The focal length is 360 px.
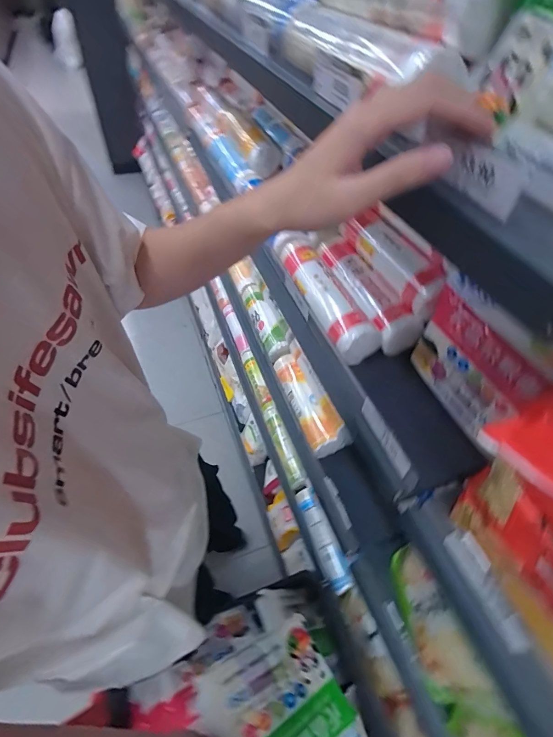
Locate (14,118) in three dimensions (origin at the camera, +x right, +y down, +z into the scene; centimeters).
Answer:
(-16.5, -15.7, 21.9)

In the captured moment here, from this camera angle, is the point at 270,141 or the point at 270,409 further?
the point at 270,409

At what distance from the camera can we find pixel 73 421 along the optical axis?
0.28 m

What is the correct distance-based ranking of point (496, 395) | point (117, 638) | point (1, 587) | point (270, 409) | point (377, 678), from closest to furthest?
point (1, 587) → point (117, 638) → point (496, 395) → point (377, 678) → point (270, 409)

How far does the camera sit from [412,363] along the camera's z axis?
55.1 centimetres

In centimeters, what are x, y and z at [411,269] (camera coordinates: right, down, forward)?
(20.1, -14.9, 53.9)

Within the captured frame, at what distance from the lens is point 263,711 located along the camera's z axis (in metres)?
0.45

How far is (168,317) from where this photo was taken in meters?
2.01

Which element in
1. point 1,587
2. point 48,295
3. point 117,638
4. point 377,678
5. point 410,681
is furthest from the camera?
point 377,678

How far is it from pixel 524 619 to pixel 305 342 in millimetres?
422

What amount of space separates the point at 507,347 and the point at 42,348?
44.7 centimetres

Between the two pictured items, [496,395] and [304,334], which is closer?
[496,395]

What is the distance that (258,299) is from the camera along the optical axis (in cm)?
100.0

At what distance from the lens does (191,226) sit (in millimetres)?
350

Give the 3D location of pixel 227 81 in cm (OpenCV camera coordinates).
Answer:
(-14.5, -85.1, 104.5)

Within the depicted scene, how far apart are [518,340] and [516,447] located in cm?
17.3

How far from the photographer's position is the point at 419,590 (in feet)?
1.86

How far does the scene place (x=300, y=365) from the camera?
81.5cm

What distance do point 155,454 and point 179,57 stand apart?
1.48 m

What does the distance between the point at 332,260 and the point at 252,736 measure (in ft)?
2.15

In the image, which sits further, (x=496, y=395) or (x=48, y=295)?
(x=496, y=395)

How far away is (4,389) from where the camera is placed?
0.703 feet

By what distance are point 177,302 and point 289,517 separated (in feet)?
4.24
